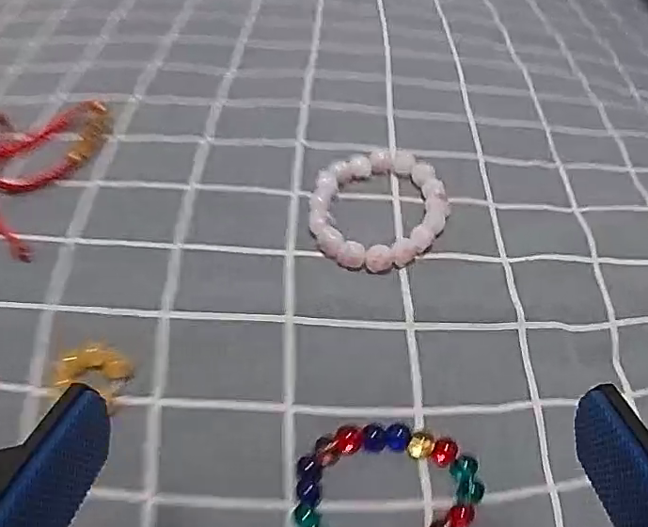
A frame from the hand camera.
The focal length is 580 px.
depth to the spot at pixel (39, 505):
0.08 m
distance the spot at pixel (63, 505) to the spot at pixel (161, 185):
0.20 m
sensor-to-spot at pixel (247, 414) distance:
0.21 m
the spot at pixel (382, 88) range from camera:
0.35 m
the spot at pixel (161, 185) depth (from camera):
0.27 m
depth to the spot at pixel (63, 505):
0.09 m
nearer item, the spot at pixel (345, 248) vs the spot at pixel (350, 460):
The spot at pixel (350, 460)
